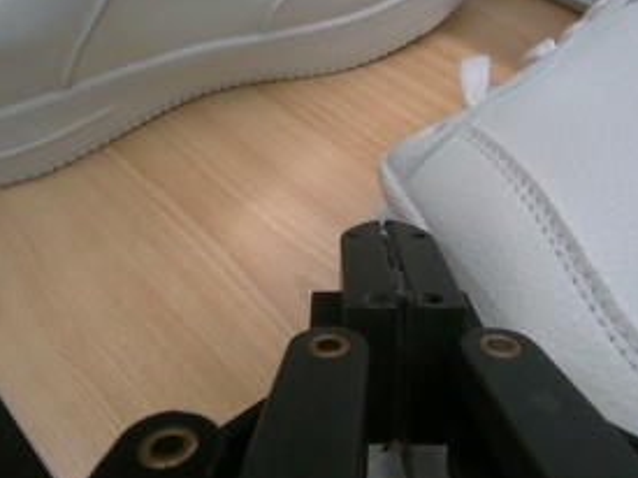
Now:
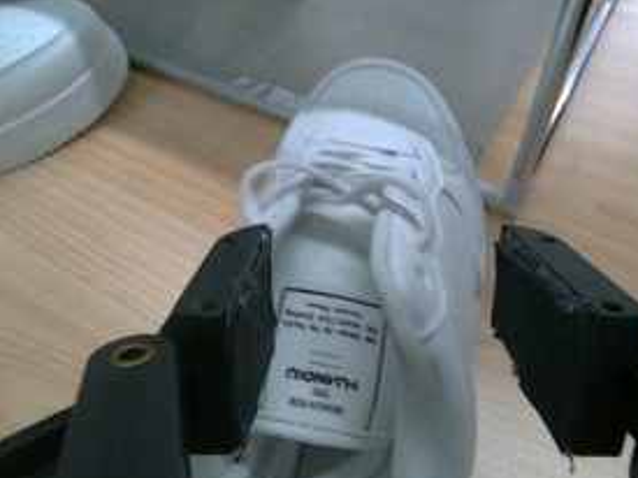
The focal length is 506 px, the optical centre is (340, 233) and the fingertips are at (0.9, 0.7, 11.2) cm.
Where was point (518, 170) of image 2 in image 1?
out of view
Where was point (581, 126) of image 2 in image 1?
out of view
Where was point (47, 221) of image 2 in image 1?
[389, 143]
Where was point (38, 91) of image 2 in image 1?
out of view
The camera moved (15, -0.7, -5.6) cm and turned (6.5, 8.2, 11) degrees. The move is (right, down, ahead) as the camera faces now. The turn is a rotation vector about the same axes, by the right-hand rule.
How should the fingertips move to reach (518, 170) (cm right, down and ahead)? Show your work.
Same point in image 1: out of view, so can't triangulate
Depth by eye ≈ 25.3 cm
Right of the camera = (x - centre x) * depth / focal length = (518 - 340) * 25.3 / 506 = 8.9 cm
Down from the camera = (y - centre y) * depth / focal length = (170 - 233) * 25.3 / 506 = -3.2 cm
Offset = (right, down, depth) - fingertips = (8.9, -3.2, 25.3) - (0.9, 0.7, 11.2) = (8.0, -3.9, 14.1) cm
Would closing now pinch that exact spot? no
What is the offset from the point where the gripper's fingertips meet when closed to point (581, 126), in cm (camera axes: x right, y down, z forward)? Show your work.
Same point in image 1: out of view, so can't triangulate
Depth by eye ≈ 31.2 cm
Right of the camera ≈ 15.0 cm
Down from the camera ≈ -6.7 cm
Offset = (right, down, depth) - fingertips = (15.0, -6.7, 31.2) - (0.9, 0.7, 11.2) = (14.1, -7.4, 20.0) cm
Would closing now pinch that exact spot? no
